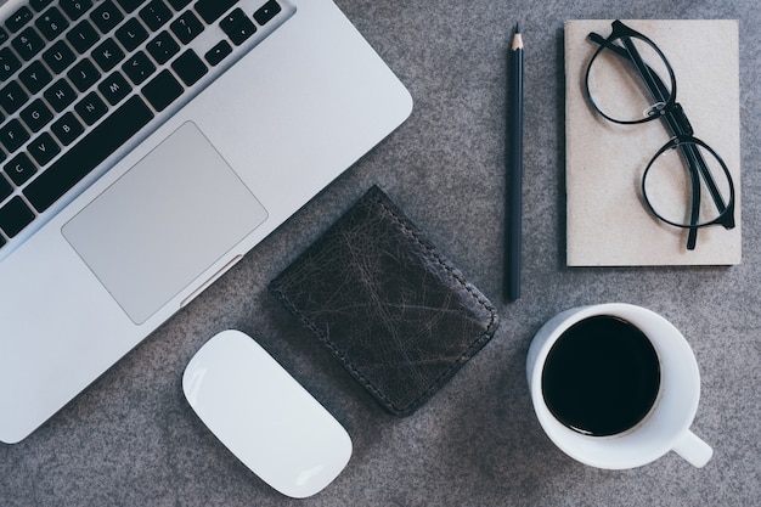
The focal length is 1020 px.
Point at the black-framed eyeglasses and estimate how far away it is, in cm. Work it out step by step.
Pixel: (685, 156)
Edges: (597, 34), (711, 224)
Span in pixels = √((711 − 597)² + (224 − 34)²) = 222 px
True span ≈ 13.5 cm
Depth = focal length × true span ÷ span in pixels = 1020 × 13.5 ÷ 222 = 62.0 cm
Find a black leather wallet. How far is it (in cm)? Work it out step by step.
Pixel: (387, 303)
Edges: (321, 237), (455, 371)
Span in pixels = √((455 − 321)² + (371 − 237)²) = 190 px
True span ≈ 11.3 cm
Depth = focal length × true span ÷ span in pixels = 1020 × 11.3 ÷ 190 = 60.7 cm
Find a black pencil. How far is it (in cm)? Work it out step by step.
Pixel: (514, 170)
Edges: (512, 299), (519, 22)
Span in pixels = √((519 − 512)² + (299 − 22)²) = 277 px
True span ≈ 16.9 cm
Depth = focal length × true span ÷ span in pixels = 1020 × 16.9 ÷ 277 = 62.2 cm
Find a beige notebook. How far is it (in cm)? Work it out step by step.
Pixel: (633, 147)
Edges: (616, 264), (682, 21)
Span in pixels = √((682 − 616)² + (264 − 21)²) = 252 px
True span ≈ 15.3 cm
Depth = focal length × true span ÷ span in pixels = 1020 × 15.3 ÷ 252 = 61.9 cm
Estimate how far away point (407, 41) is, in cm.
62.8
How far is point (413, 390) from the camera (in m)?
0.610
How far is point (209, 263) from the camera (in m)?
0.595
